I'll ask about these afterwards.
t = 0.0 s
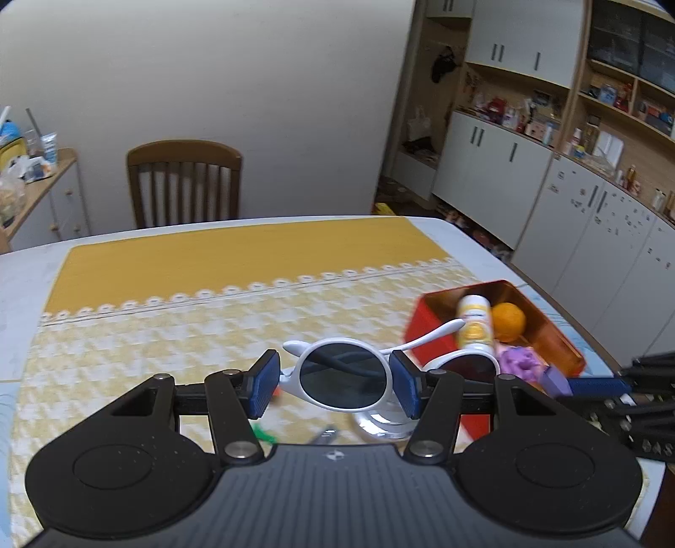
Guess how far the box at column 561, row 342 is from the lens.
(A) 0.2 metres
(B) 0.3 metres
B
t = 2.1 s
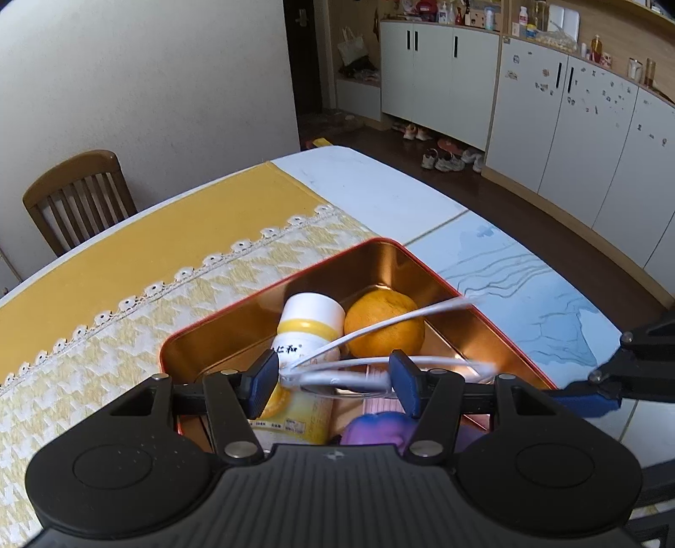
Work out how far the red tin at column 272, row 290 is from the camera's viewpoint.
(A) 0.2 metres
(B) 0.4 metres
A
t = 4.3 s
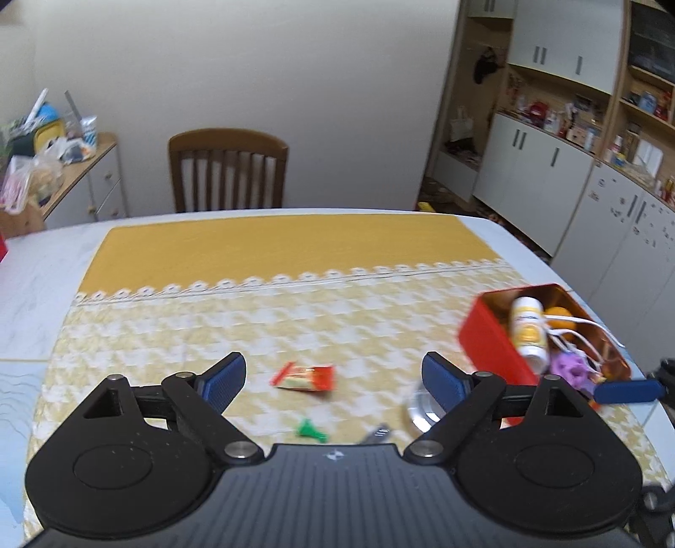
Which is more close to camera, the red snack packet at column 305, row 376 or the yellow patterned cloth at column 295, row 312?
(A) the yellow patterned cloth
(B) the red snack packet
B
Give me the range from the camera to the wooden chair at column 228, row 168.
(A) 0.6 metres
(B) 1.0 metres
B
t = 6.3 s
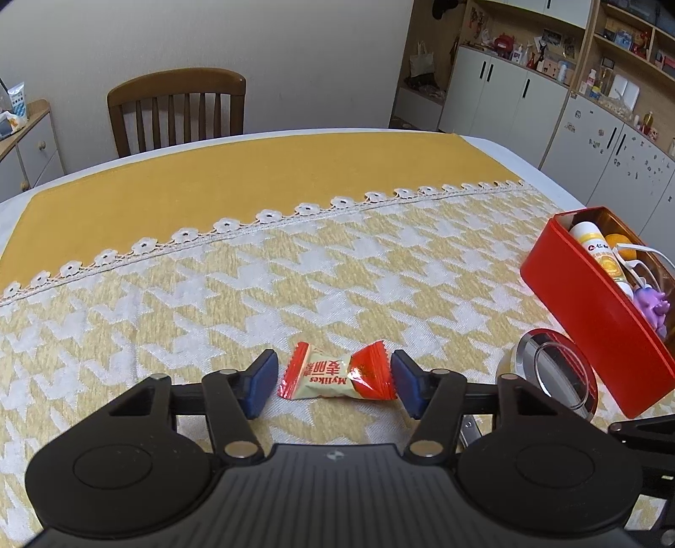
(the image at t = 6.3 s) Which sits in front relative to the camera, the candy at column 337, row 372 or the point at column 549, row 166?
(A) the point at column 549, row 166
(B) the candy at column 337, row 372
B
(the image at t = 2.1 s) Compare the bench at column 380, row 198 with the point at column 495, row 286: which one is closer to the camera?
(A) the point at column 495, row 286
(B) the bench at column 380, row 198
A
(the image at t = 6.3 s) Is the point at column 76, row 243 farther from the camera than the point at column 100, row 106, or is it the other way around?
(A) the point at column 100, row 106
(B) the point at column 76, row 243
A
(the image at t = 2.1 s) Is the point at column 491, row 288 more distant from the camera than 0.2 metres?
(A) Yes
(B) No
A
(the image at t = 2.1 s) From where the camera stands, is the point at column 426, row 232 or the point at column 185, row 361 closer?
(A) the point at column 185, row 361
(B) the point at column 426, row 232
A
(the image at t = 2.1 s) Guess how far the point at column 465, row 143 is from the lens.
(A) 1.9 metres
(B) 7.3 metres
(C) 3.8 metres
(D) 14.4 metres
A
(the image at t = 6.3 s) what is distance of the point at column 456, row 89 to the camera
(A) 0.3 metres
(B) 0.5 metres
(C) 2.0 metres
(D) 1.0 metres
C
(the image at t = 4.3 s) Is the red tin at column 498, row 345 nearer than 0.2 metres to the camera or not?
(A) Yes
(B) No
B
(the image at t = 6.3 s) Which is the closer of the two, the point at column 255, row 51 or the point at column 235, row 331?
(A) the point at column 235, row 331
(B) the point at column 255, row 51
A
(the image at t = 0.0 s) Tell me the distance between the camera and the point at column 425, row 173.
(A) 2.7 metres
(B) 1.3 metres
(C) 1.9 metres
A
